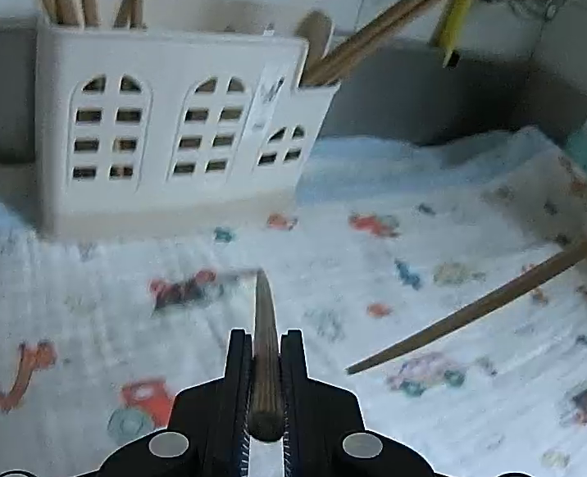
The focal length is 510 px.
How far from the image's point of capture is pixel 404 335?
31.2 cm

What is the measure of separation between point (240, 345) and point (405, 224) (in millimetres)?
320

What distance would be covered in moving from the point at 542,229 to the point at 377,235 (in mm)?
207

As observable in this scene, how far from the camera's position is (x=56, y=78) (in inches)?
8.82

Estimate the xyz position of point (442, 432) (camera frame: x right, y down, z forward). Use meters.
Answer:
(0.083, 0.108, 0.259)

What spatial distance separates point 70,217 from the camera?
28.7cm

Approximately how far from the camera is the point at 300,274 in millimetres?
334

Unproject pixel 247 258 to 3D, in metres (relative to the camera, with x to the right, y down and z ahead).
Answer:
(-0.030, 0.013, 0.333)

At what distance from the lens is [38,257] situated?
11.00 inches

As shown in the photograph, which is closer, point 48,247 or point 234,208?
point 48,247

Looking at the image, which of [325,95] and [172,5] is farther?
[325,95]

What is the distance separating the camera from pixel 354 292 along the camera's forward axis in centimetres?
33.3

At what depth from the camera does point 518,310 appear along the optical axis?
0.362 meters

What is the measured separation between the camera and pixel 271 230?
1.197 ft

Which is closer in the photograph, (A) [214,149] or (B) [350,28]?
(A) [214,149]

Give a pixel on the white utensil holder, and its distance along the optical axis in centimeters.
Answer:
(183, 139), 28.6 centimeters

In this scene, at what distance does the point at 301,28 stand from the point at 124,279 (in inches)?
8.35

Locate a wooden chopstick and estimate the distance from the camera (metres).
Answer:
[265, 344], 0.120 metres

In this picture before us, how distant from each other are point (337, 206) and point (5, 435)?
0.986 feet
